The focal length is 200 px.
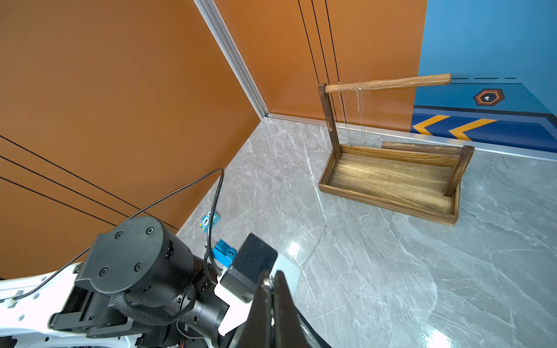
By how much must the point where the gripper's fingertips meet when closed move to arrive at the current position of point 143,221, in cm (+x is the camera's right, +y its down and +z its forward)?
(-11.7, -0.7, 8.1)

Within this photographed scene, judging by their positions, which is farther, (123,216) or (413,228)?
(123,216)

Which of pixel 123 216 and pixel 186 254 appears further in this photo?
pixel 123 216

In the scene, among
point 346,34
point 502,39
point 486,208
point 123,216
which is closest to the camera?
point 502,39

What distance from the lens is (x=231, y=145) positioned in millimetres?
894

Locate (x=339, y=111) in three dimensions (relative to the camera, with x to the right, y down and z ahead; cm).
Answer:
(24.5, -19.8, 71.2)

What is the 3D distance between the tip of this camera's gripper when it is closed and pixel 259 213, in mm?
556

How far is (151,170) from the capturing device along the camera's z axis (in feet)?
2.222

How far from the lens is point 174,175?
73.9 cm

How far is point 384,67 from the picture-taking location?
1.661 ft

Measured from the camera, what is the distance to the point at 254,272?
12.6 cm

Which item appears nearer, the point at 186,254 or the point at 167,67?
the point at 186,254

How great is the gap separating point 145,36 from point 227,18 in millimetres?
275

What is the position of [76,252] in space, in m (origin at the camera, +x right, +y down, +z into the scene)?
(-0.586, 0.232, 0.583)

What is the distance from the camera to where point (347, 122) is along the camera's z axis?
72.5 centimetres

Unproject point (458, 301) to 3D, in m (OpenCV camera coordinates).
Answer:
(0.339, 0.224, 0.355)

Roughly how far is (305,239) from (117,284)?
1.475ft

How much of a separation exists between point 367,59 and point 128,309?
0.641 m

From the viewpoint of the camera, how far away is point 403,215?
0.469m

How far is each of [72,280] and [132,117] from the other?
51.7 cm

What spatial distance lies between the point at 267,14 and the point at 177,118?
0.433 meters

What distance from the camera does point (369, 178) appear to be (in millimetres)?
553

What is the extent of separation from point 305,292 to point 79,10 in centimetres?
83.9

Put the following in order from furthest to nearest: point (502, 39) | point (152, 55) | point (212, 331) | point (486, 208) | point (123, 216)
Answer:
1. point (123, 216)
2. point (152, 55)
3. point (486, 208)
4. point (502, 39)
5. point (212, 331)

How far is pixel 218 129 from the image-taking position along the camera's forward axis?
82.6 cm

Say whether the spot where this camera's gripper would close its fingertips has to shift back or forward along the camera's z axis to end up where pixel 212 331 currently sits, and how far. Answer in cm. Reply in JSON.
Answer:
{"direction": "forward", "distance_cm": 9.2}

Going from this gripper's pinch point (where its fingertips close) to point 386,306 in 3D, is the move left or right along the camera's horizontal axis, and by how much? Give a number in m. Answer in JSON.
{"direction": "right", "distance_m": 0.230}
